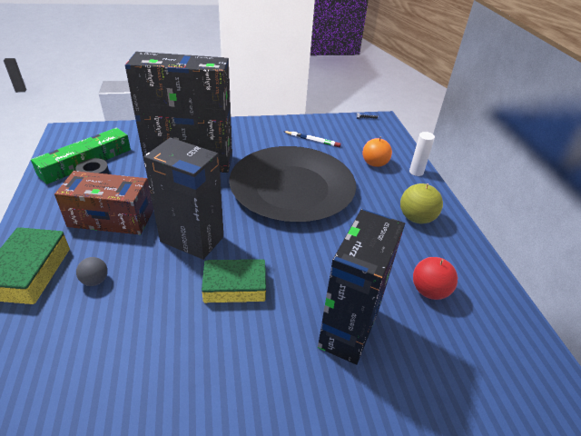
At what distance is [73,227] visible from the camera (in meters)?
0.743

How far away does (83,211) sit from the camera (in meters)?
0.716

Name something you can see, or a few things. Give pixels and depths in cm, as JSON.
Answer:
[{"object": "box", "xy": [186, 196], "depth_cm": 62.9}, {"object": "pencil", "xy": [314, 139], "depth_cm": 99.6}]

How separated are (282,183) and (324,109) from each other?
2.378m

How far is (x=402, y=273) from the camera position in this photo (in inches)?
27.79

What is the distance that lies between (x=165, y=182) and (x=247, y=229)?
18.6 centimetres

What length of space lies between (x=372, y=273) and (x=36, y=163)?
68.4 centimetres

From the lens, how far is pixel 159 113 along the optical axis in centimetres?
80.8

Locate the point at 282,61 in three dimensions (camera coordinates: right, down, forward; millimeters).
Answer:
(-45, -910, 2529)

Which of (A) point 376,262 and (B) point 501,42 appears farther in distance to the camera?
(B) point 501,42

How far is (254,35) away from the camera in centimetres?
240.7

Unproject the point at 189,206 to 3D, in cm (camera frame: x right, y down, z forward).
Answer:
(-14.9, -1.7, 64.0)

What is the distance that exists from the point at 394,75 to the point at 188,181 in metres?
3.401

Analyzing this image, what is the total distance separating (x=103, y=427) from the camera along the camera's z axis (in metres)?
0.500

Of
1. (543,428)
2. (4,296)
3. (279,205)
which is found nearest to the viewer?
(543,428)

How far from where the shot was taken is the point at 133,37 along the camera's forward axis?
3982 millimetres

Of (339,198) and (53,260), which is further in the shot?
(339,198)

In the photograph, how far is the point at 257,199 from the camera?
0.818 m
